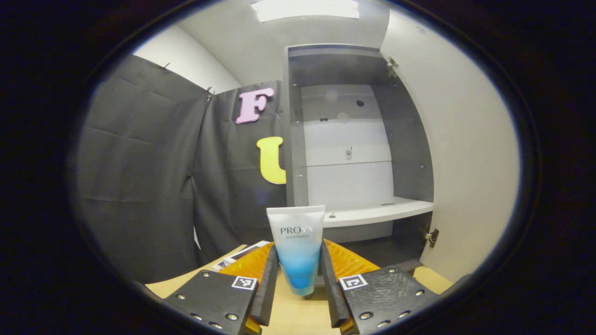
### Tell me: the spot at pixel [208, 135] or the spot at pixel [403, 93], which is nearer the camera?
the spot at pixel [403, 93]

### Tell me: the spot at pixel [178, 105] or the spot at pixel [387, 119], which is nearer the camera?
the spot at pixel [387, 119]

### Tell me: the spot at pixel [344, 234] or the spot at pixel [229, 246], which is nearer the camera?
the spot at pixel [344, 234]

